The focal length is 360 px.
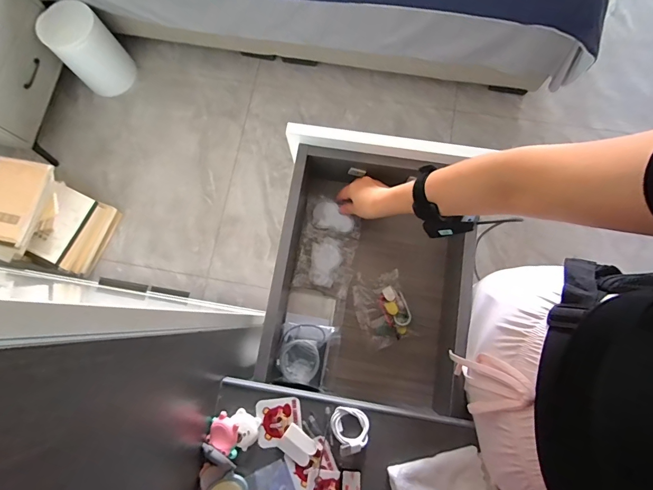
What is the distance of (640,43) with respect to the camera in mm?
1130

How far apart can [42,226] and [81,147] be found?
313 millimetres

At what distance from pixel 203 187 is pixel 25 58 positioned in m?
0.59

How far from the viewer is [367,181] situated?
0.56 metres

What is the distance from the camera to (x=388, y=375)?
0.59 meters

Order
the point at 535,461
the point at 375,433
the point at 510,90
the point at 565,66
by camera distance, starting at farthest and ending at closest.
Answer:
the point at 510,90 → the point at 565,66 → the point at 375,433 → the point at 535,461

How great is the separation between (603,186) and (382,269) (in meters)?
0.40

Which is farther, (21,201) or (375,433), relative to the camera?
(21,201)

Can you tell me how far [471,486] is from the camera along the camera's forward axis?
1.346ft

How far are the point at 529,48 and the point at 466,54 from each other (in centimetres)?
16.6

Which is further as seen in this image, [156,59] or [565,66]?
[156,59]

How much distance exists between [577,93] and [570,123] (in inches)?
3.80

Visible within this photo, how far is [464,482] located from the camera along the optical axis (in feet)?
1.35

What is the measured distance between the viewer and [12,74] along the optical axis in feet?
3.35

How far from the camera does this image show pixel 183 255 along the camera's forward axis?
3.981ft

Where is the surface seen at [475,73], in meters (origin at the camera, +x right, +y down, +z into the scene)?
(0.475, -0.548, 1.159)

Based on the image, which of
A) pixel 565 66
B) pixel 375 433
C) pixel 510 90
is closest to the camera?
pixel 375 433

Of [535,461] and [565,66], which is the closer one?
[535,461]

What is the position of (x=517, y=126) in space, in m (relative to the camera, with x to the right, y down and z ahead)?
(0.640, -0.398, 1.216)

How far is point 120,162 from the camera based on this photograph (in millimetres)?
1253

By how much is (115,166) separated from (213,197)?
34.9 centimetres

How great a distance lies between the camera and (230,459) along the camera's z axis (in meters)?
0.43

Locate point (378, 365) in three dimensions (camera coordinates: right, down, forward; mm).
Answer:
(84, 197, 591)
